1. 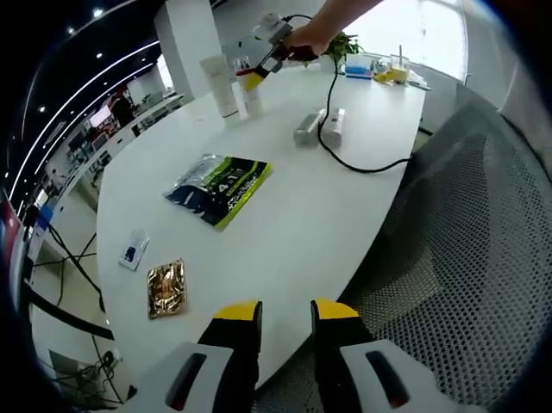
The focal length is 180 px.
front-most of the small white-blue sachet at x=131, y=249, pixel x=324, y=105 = The small white-blue sachet at x=131, y=249
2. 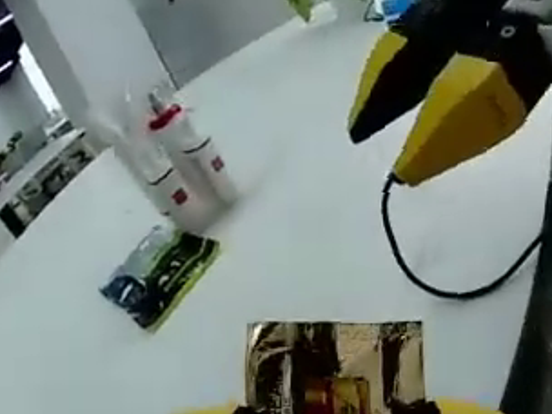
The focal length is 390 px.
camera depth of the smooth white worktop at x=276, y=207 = 40.0 centimeters
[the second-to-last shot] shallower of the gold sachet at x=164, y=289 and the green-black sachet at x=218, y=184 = The gold sachet
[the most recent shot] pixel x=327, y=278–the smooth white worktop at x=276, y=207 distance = 12.9 centimeters
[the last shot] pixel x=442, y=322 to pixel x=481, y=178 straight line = 14.7 centimeters
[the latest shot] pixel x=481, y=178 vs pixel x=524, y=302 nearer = Pixel x=524, y=302
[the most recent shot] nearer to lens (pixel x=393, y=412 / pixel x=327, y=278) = Pixel x=393, y=412
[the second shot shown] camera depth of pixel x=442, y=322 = 21.4 centimeters
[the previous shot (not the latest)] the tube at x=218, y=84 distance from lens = 29.3 centimeters
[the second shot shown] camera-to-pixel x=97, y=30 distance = 244.1 centimeters
